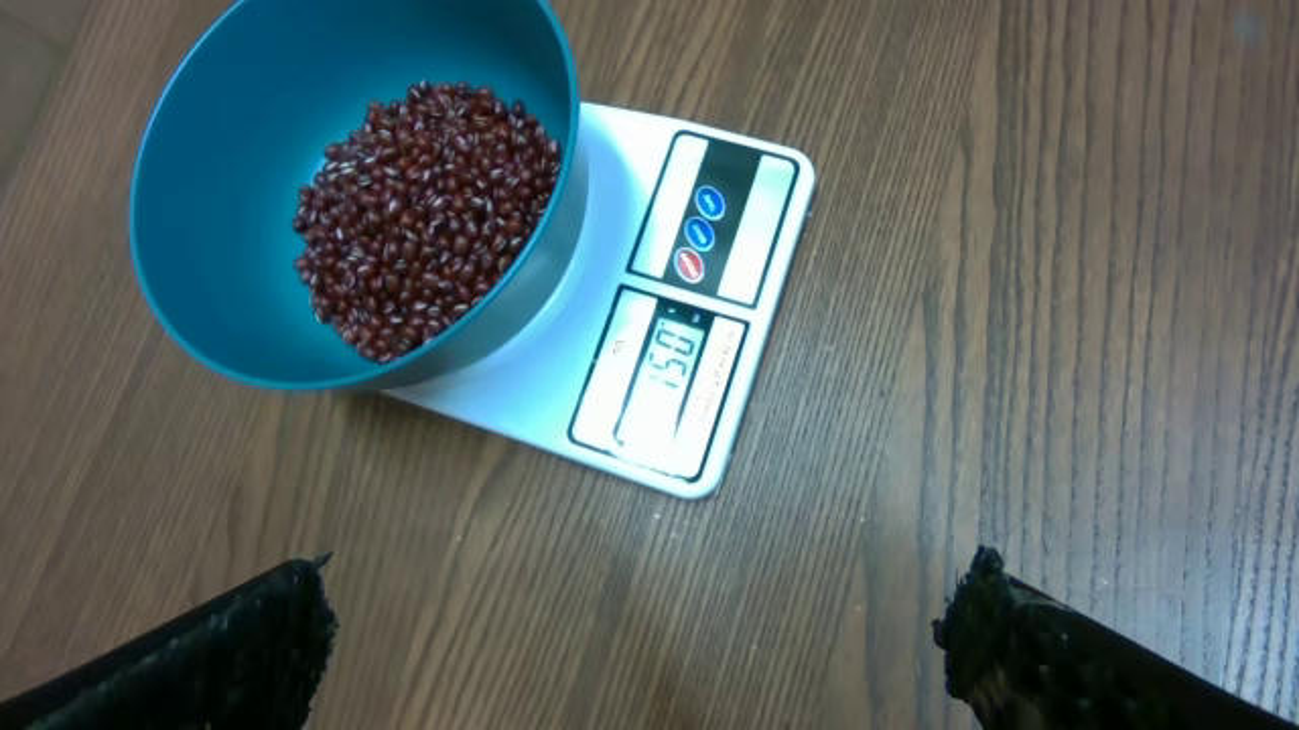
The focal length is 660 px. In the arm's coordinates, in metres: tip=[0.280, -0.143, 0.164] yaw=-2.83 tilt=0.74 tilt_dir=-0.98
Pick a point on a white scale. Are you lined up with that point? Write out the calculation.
White scale: pixel (616, 386)
Where the gripper would land, going straight down: (751, 559)
Gap right in the image: about -0.051 m
Gap up in the image: about 0.067 m
Image right, in the arm's axes = (cos(yaw), sin(yaw)) = (cos(-2.83), sin(-2.83)) = (-0.952, -0.307)
Image up, in the arm's axes = (-sin(yaw), cos(yaw)) = (0.307, -0.952)
Move = gap right * image right + gap up * image up = -0.051 * (-0.952, -0.307) + 0.067 * (0.307, -0.952) = (0.069, -0.048) m
New position = tip + move = (0.280, -0.143) + (0.069, -0.048) = (0.349, -0.191) m
Distance to move = sqrt(0.069^2 + (-0.048)^2) = 0.084 m
Lined up (within 0.02 m)? 0.084 >= 0.02, so no
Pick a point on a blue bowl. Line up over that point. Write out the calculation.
Blue bowl: pixel (295, 59)
Where the gripper would land, going straight down: (751, 559)
Gap right in the image: about -0.171 m
Gap up in the image: about 0.191 m
Image right, in the arm's axes = (cos(yaw), sin(yaw)) = (cos(-2.83), sin(-2.83)) = (-0.952, -0.307)
Image up, in the arm's axes = (-sin(yaw), cos(yaw)) = (0.307, -0.952)
Move = gap right * image right + gap up * image up = -0.171 * (-0.952, -0.307) + 0.191 * (0.307, -0.952) = (0.221, -0.129) m
New position = tip + move = (0.280, -0.143) + (0.221, -0.129) = (0.501, -0.272) m
Distance to move = sqrt(0.221^2 + (-0.129)^2) = 0.256 m
Lined up already (within 0.02 m)? 0.256 >= 0.02, so no
